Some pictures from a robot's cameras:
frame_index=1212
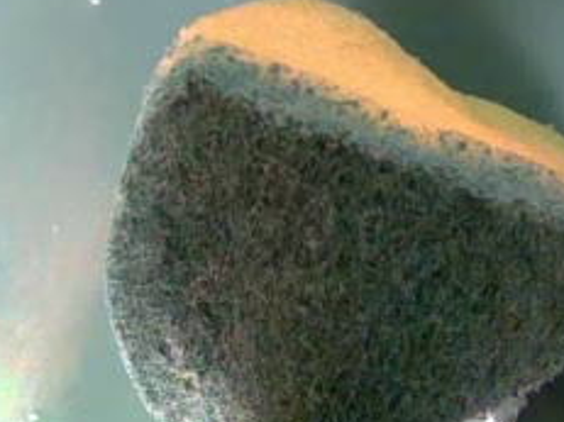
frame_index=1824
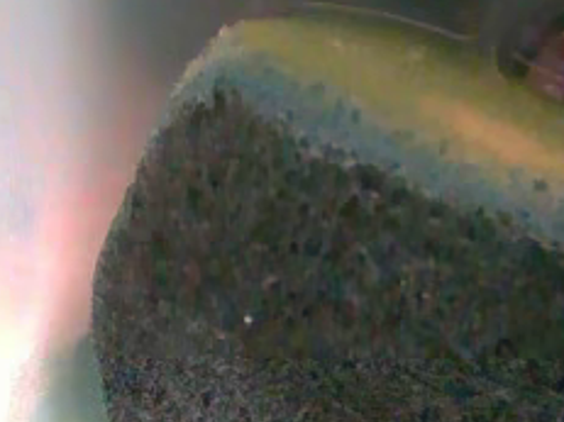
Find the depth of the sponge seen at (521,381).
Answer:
approx. 2.3 inches
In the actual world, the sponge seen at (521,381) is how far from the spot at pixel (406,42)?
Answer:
approx. 1.3 inches
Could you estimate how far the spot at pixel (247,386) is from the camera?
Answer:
approx. 2.8 inches
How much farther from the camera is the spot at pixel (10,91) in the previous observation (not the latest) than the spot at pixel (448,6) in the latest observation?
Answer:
3.9 inches
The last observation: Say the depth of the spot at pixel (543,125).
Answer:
approx. 2.5 inches
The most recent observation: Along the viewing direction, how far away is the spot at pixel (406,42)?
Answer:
approx. 2.9 inches
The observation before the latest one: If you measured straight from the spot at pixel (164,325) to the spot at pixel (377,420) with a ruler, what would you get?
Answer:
approx. 1.2 inches
